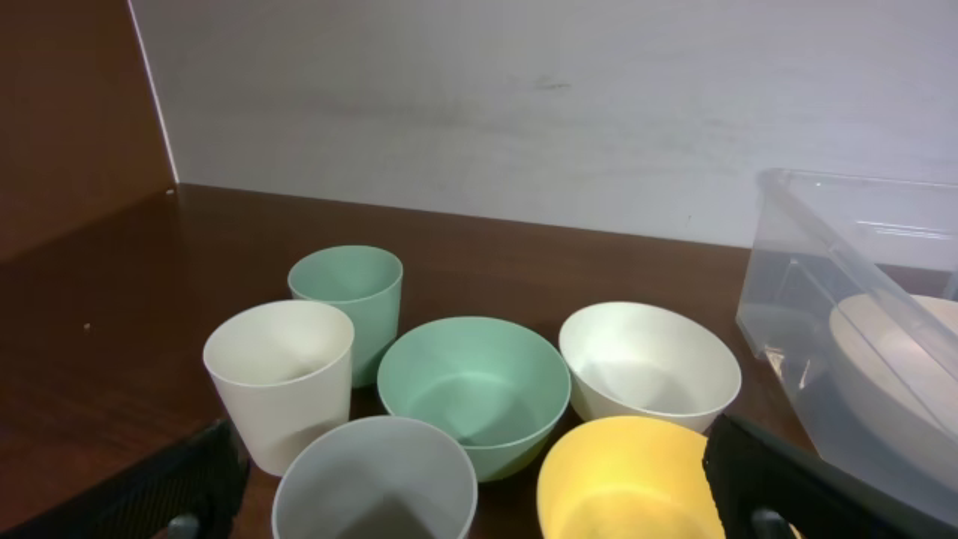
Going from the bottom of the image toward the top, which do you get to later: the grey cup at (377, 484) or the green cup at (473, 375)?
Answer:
The green cup.
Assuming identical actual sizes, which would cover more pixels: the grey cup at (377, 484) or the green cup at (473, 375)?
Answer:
The grey cup.
